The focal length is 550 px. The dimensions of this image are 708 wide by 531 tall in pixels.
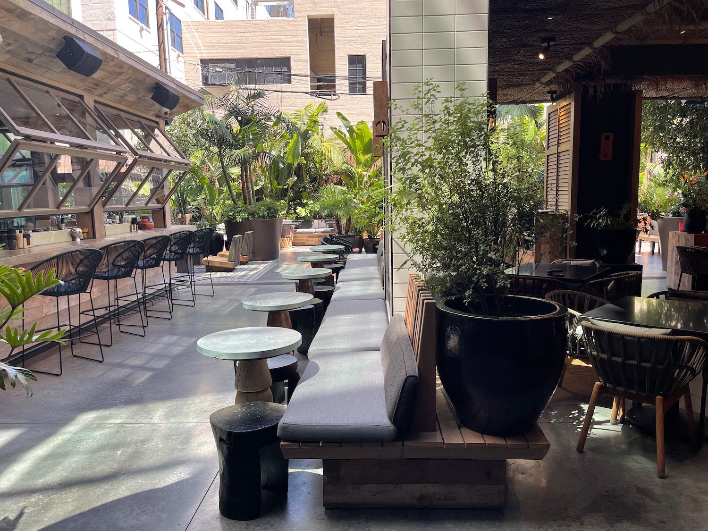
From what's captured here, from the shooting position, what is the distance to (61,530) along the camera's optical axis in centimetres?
246

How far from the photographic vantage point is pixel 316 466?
3.07 meters

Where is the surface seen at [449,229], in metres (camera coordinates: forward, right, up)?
(2.59, 0.45, 0.17)

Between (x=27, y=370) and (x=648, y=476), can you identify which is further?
(x=648, y=476)

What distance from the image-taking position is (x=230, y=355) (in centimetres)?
292

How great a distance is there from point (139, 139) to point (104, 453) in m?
6.72

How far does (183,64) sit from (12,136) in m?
19.2

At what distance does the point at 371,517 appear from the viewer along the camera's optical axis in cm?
250

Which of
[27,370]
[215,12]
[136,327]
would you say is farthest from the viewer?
[215,12]

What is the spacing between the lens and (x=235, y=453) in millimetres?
2527

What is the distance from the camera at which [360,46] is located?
21906 mm

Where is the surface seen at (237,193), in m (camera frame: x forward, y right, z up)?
(13.80, -2.94, 1.82)

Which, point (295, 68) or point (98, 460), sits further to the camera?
point (295, 68)

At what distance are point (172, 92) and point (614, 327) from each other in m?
7.74

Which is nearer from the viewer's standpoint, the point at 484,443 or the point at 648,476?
the point at 484,443

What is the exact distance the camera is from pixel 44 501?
2.71 m

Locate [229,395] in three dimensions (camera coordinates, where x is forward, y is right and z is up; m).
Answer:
(4.15, -0.95, -0.99)

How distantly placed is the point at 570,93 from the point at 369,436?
7158 mm

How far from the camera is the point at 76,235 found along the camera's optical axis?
22.4 ft

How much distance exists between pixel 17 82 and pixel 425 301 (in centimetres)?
563

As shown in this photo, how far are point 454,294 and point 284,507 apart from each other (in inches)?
52.4

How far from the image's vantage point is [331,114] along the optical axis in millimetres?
21750

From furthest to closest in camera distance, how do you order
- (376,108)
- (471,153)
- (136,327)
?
(136,327)
(376,108)
(471,153)
